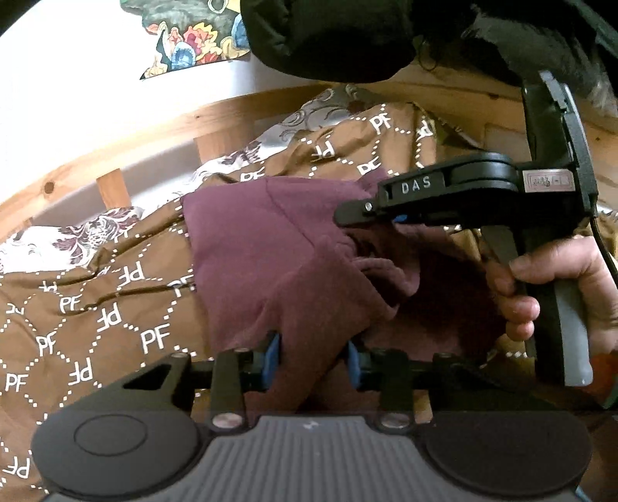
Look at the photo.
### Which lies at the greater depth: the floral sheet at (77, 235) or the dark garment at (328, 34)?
From the camera's viewpoint, the farther of the floral sheet at (77, 235) and the dark garment at (328, 34) is the floral sheet.

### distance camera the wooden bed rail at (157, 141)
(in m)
The distance between the lens and the wooden bed rail at (157, 141) is 0.393 m.

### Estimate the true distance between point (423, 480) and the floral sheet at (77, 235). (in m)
The straight-line distance between point (423, 480) and the floral sheet at (77, 235) is 0.500 m.

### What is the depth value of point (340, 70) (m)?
The distance from the camera to point (340, 70) is 0.311 m.

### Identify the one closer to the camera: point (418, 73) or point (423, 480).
Weighing point (418, 73) against point (423, 480) for camera distance, the nearer is point (423, 480).

